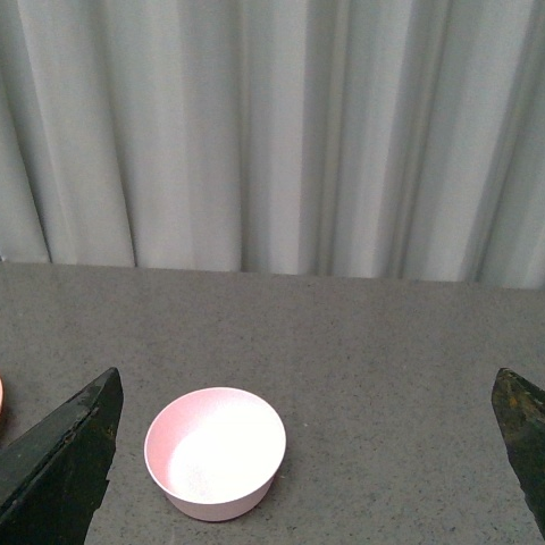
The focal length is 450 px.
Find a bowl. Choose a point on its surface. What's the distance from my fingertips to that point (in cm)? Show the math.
Where the fingertips would meet: at (297, 379), depth: about 10.0 cm
Bowl: at (217, 453), depth: about 42.8 cm
Ahead = object depth - fingertip depth = 42.8 - 10.0 = 32.8 cm
Right of the fingertips: about -5.0 cm
Down from the fingertips: about 14.4 cm
Total distance = sqrt(ahead^2 + right^2 + down^2) = sqrt(32.8^2 + (-5.0)^2 + 14.4^2) = 36.2 cm
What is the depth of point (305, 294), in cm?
69.4
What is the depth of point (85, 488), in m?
0.083
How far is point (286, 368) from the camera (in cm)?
54.3
